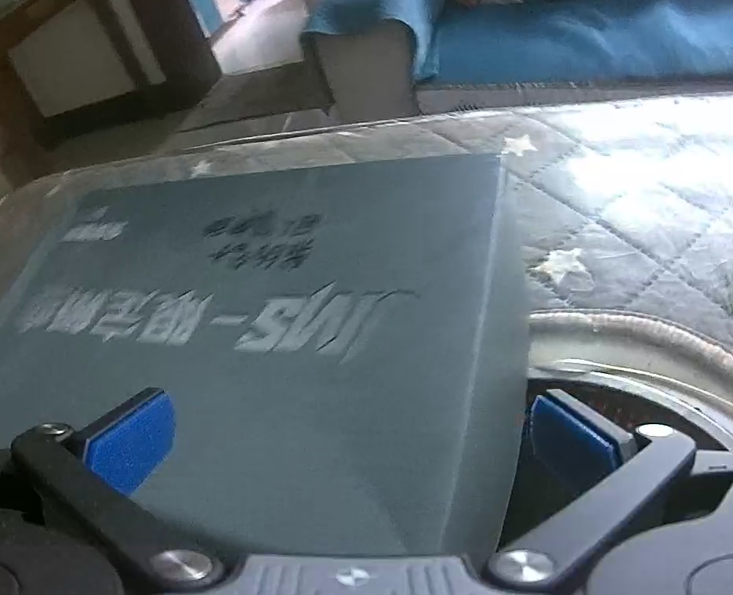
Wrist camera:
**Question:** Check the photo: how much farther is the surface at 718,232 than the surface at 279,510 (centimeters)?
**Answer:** 11.1

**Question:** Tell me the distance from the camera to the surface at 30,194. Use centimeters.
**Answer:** 55.4

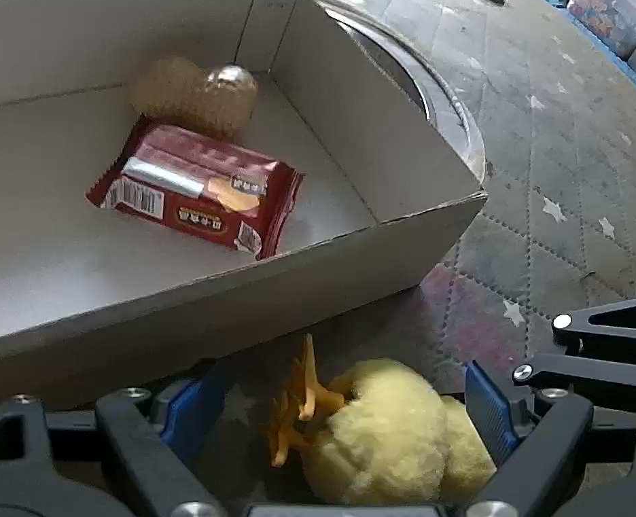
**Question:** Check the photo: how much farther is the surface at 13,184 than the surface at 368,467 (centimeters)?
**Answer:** 7.1

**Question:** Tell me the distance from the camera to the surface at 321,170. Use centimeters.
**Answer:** 28.2

